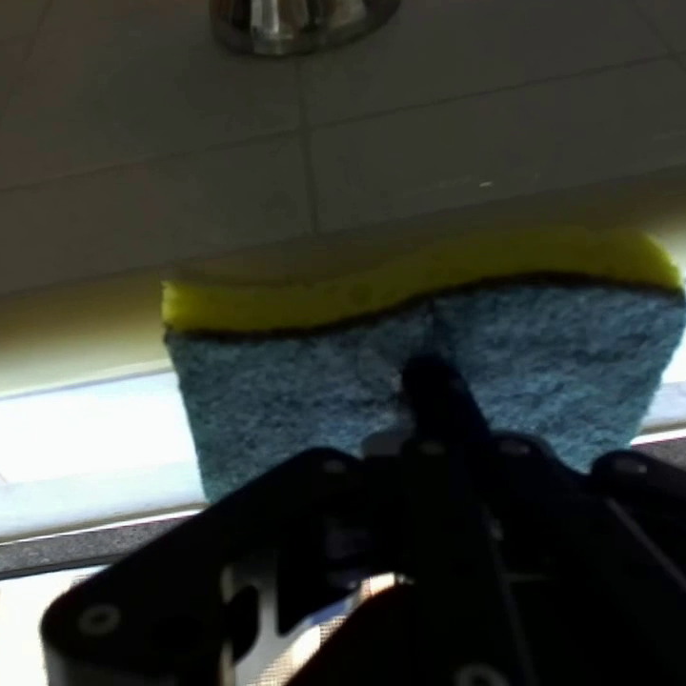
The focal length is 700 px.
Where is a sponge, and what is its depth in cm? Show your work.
Location: (548, 306)
Endpoints: (179, 380), (680, 338)
Size in the image = sqrt((680 - 179)^2 + (380 - 338)^2) = 503 px
Real size: about 11.5 cm
Depth = focal length * real size / size in the image = 700 * 11.5 / 503 = 16.0 cm
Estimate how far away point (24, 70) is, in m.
0.27
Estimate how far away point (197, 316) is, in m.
0.16
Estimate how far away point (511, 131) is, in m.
0.19
